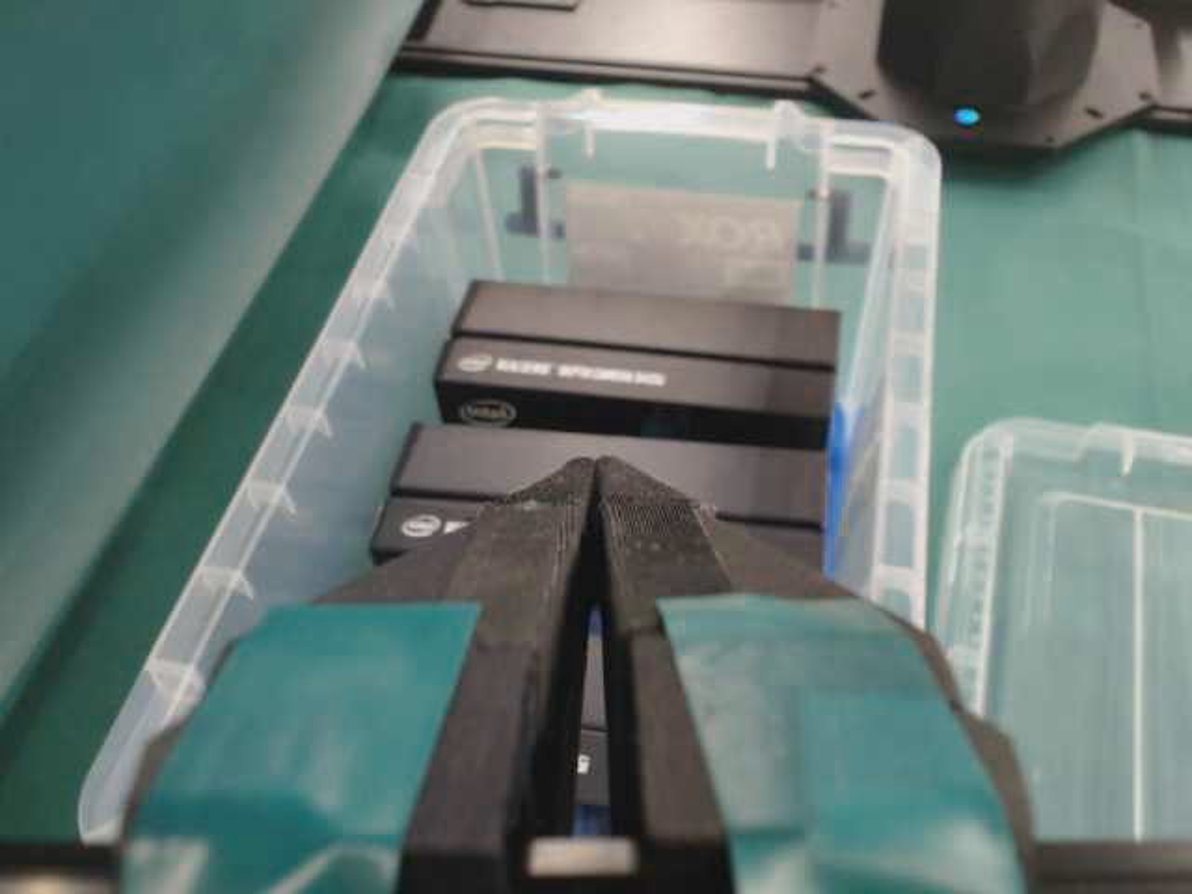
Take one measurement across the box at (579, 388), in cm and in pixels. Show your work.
Real span ≈ 13.7 cm
Opposite edges: (437, 378), (830, 406)
Span in pixels = √((830 - 437)² + (406 - 378)²) = 394 px
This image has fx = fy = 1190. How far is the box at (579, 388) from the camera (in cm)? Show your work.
Distance from the camera = focal length × real span / span in pixels = 1190 × 13.7 / 394 = 41.4 cm
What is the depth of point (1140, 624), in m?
0.464
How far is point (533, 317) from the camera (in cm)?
43.8
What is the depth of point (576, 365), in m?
0.421
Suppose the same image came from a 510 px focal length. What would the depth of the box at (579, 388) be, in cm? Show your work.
Distance from the camera = focal length × real span / span in pixels = 510 × 13.7 / 394 = 17.7 cm
